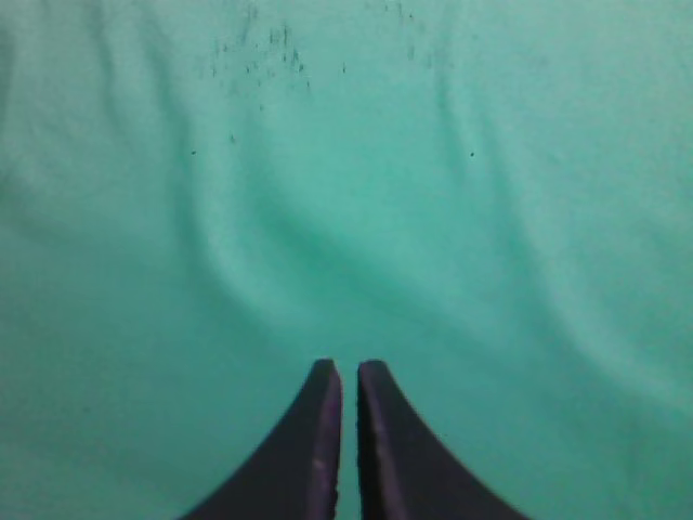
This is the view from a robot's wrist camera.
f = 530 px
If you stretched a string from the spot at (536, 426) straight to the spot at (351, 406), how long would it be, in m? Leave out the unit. 0.08
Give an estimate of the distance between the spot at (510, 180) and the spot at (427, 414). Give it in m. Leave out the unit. 0.12
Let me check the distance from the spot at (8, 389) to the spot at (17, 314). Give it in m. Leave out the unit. 0.03
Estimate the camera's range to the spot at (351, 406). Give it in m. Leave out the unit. 0.24
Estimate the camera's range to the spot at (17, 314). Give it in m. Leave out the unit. 0.26
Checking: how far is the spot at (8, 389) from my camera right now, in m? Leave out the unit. 0.25
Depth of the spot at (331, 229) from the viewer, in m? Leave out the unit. 0.26
